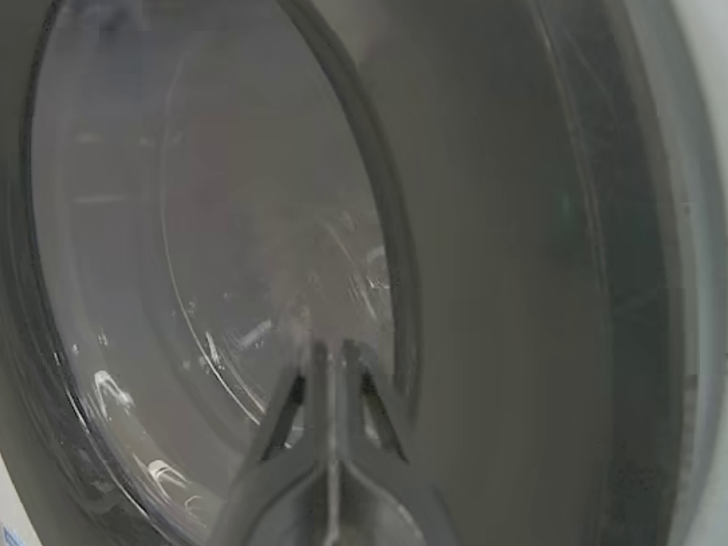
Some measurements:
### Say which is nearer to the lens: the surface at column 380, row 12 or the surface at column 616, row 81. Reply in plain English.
The surface at column 616, row 81 is nearer.

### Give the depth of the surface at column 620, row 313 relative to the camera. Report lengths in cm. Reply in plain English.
It's about 13.8cm away.

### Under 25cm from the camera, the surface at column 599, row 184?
Yes

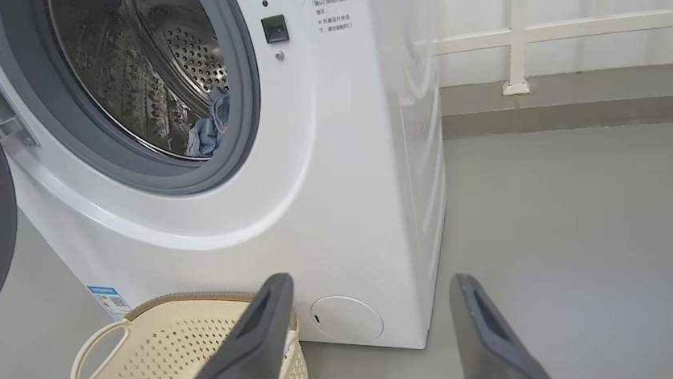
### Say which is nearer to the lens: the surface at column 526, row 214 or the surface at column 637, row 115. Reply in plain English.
The surface at column 526, row 214 is nearer.

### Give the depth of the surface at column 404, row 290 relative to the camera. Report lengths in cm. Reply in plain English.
It's about 47.6cm away.

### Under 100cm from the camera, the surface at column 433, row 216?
Yes

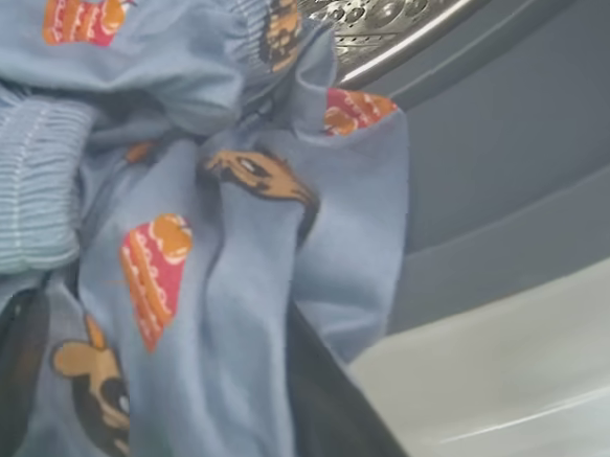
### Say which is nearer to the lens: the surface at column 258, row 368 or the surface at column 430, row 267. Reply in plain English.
The surface at column 258, row 368 is nearer.

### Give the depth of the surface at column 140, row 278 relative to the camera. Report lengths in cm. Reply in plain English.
It's about 9.2cm away.

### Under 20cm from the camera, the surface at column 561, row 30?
Yes

